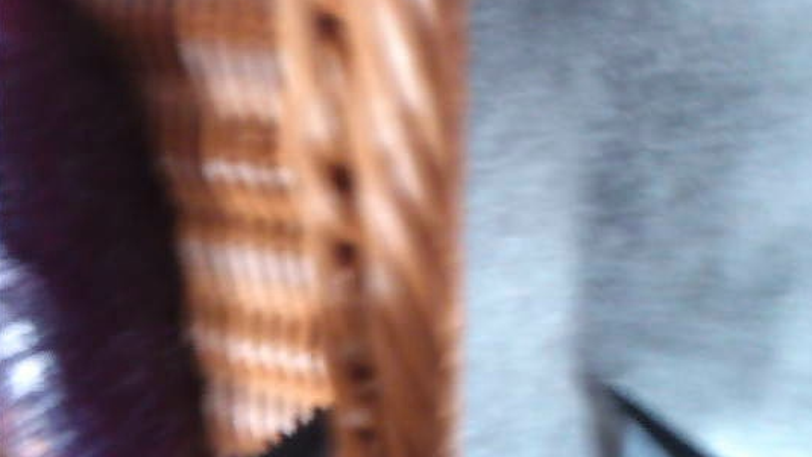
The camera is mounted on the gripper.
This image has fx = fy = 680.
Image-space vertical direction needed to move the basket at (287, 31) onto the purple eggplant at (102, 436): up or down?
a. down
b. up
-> a. down
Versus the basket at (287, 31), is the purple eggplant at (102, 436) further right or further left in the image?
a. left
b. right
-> a. left
